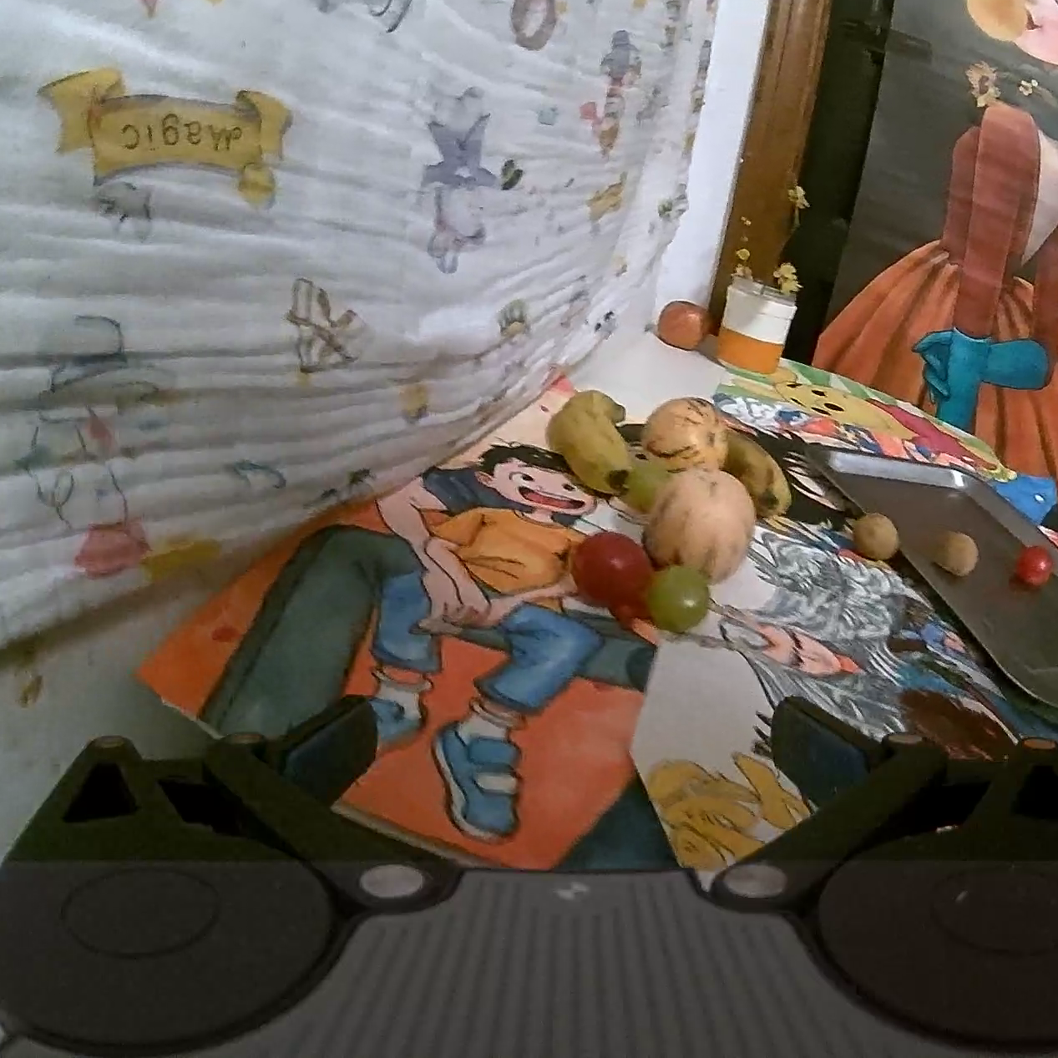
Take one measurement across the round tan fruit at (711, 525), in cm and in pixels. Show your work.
True span ≈ 4.6 cm
Edges: (653, 507), (752, 538)
Span in the image = √((752 − 653)² + (538 − 507)²) = 104 px
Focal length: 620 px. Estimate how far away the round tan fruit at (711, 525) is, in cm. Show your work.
Distance = focal length × true span ÷ span in the image = 620 × 4.6 ÷ 104 = 27.4 cm
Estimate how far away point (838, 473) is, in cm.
45.0
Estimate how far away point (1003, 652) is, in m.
0.256
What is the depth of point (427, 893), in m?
0.056
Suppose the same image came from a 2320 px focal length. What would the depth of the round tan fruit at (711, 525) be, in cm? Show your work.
Distance = focal length × true span ÷ span in the image = 2320 × 4.6 ÷ 104 = 102.6 cm
